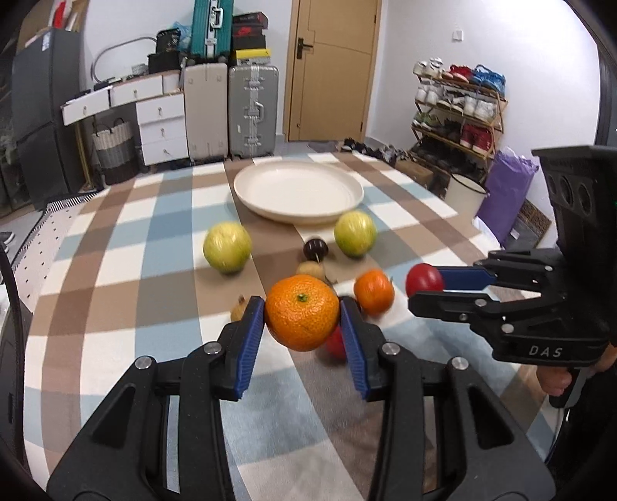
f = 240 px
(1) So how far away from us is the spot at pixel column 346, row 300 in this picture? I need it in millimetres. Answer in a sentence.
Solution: I'd estimate 117mm.
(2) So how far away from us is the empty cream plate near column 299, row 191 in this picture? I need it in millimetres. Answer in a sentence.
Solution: I'd estimate 377mm.
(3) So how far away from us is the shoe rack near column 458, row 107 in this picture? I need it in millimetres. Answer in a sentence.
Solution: I'd estimate 1064mm.
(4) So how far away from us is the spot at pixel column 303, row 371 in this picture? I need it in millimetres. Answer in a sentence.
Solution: I'd estimate 162mm.
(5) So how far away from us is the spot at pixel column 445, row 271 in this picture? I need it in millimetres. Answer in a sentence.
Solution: I'd estimate 153mm.
